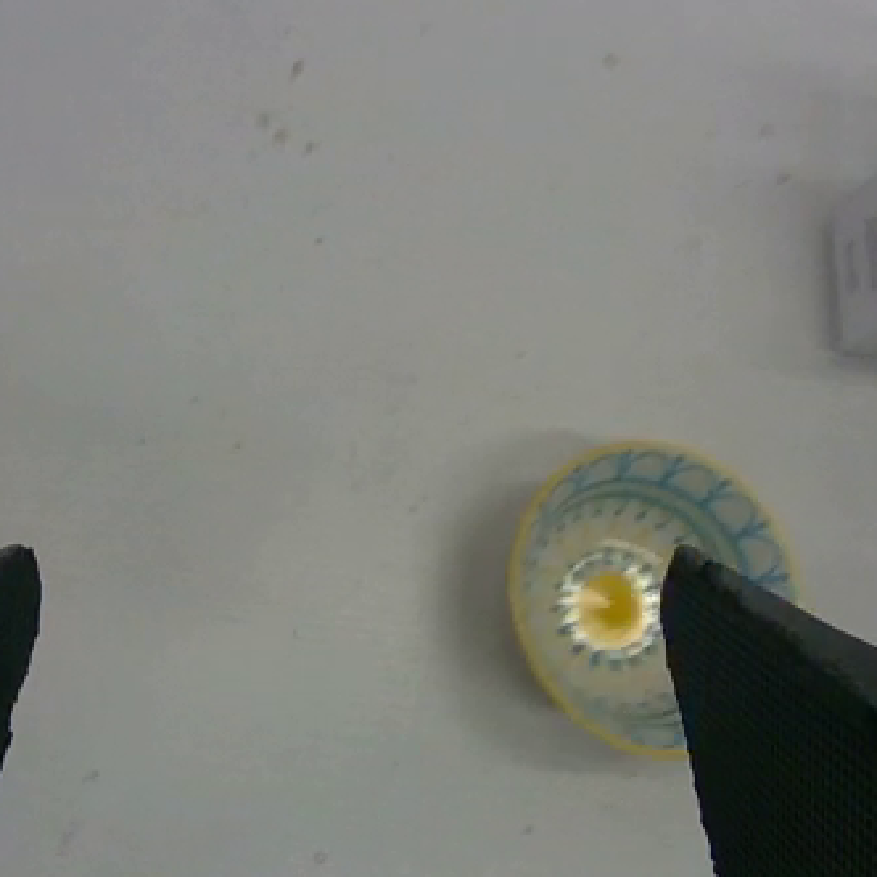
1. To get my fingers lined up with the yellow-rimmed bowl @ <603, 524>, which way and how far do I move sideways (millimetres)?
right 100 millimetres
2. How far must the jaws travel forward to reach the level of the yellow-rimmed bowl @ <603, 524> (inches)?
7.5 inches
